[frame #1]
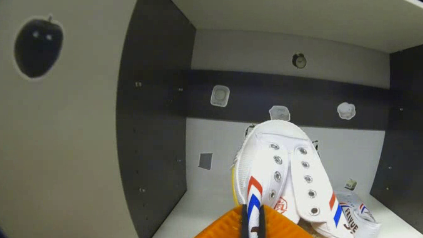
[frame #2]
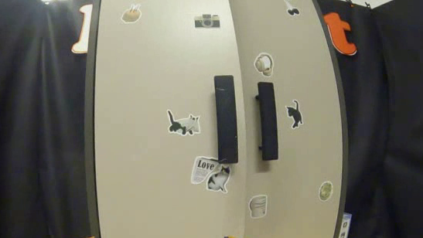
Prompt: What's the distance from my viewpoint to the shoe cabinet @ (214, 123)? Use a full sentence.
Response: The shoe cabinet @ (214, 123) sits 359mm from the camera.

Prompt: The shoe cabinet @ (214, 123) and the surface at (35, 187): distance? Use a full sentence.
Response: Taking depth into account, the shoe cabinet @ (214, 123) and the surface at (35, 187) are 835mm apart.

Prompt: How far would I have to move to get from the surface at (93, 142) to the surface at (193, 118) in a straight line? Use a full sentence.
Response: Measured in 3D, the distance from the surface at (93, 142) to the surface at (193, 118) is 162mm.

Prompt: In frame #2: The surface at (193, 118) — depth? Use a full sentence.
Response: Measured from the camera, the surface at (193, 118) is 359mm away.

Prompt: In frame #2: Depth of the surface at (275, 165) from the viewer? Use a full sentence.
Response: By my estimate, the surface at (275, 165) is 443mm from the camera.

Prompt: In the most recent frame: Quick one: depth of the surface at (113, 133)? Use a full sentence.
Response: The camera's distance to the surface at (113, 133) comes out to 356mm.

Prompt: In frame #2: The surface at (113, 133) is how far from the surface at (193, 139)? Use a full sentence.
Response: Measured point to point, the surface at (193, 139) and the surface at (113, 133) are 124mm apart.

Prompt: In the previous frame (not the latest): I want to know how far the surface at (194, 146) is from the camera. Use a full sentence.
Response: Measured from the camera, the surface at (194, 146) is 436mm away.

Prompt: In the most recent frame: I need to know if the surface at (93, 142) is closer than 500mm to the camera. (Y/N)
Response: Y.

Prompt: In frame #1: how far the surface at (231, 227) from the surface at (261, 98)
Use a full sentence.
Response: The estimated distance from the surface at (261, 98) to the surface at (231, 227) is 327mm.

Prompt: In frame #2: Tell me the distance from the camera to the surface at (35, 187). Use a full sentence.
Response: The surface at (35, 187) is at a depth of 745mm.

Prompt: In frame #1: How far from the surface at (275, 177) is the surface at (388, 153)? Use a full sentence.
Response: Measured in 3D, the distance from the surface at (388, 153) to the surface at (275, 177) is 388mm.

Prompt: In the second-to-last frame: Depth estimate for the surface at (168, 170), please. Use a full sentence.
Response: The scene depth at the surface at (168, 170) is 351mm.

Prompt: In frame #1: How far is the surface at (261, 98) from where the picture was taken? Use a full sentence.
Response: The surface at (261, 98) is at a depth of 394mm.

